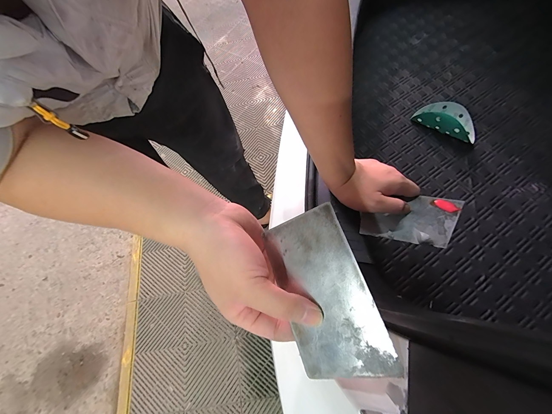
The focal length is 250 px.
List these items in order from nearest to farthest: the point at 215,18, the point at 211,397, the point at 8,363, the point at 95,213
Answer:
1. the point at 95,213
2. the point at 211,397
3. the point at 8,363
4. the point at 215,18

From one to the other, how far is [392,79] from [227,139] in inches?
18.75

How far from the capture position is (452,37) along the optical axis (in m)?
0.701

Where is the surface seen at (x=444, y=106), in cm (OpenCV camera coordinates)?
(39.3, -23.3, 58.4)

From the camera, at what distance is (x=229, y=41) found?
168.5cm

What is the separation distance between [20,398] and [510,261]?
5.279 feet

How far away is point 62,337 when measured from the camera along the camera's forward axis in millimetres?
1038

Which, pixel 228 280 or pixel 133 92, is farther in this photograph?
pixel 133 92

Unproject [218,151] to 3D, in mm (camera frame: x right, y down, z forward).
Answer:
(-154, -151, 677)

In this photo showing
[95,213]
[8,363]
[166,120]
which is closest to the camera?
[95,213]

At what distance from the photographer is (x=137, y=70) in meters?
0.388

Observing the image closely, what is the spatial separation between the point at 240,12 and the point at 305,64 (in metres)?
1.977

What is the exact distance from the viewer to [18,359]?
1007mm

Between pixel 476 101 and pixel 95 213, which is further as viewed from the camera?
pixel 476 101

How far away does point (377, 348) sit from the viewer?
0.186m

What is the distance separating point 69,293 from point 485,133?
5.248 feet

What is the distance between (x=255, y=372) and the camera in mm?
898

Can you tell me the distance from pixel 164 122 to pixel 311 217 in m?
0.446

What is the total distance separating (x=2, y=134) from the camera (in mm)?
228

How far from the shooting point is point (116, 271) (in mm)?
1130

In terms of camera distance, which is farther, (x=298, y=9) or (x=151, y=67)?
(x=151, y=67)

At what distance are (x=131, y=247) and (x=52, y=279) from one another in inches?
14.66

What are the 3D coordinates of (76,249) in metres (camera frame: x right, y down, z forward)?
(-0.940, 0.201, 1.180)
